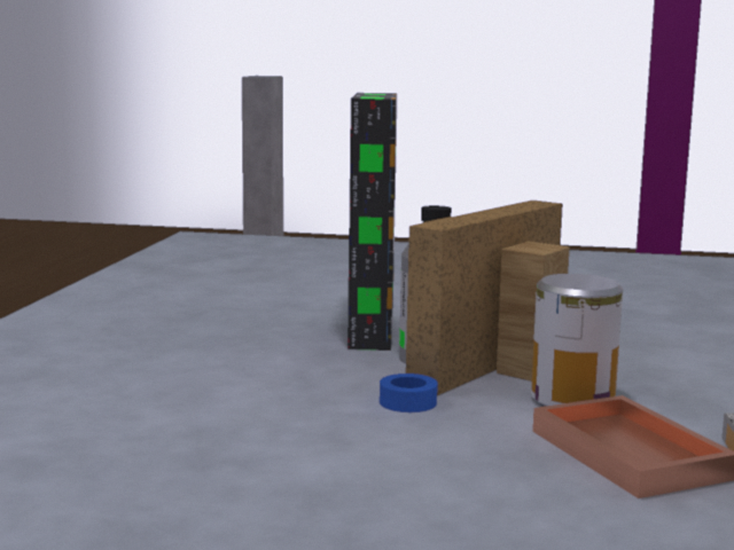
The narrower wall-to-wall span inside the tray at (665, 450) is 7.4 centimetres.
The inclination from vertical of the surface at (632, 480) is 0°.
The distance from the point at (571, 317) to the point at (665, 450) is 13.8 centimetres.
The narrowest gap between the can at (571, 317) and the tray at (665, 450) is 1.5 centimetres.
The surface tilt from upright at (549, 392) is 0°.
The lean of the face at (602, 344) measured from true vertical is 0°.
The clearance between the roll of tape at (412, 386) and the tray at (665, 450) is 9.4 centimetres.
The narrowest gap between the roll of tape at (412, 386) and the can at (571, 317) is 8.6 centimetres.
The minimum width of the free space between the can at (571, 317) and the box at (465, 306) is 6.2 centimetres.
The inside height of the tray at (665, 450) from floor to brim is 1.4 centimetres.
